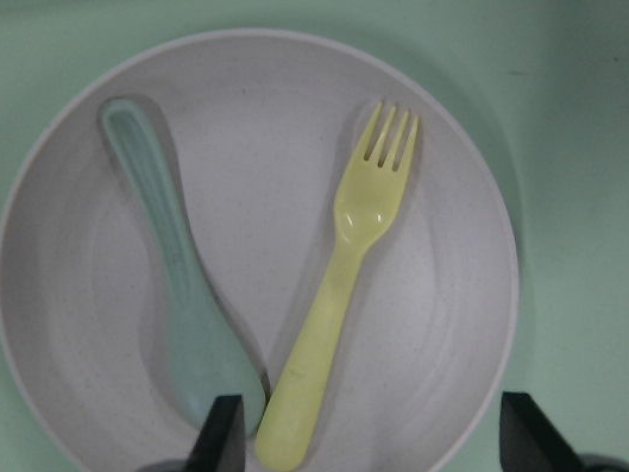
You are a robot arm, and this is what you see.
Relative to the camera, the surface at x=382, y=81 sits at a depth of 196 mm.
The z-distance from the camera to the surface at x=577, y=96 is 221 mm.
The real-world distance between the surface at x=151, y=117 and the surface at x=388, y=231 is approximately 104 mm.
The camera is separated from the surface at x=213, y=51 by 198 mm.
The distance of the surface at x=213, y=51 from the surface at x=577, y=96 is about 146 mm.
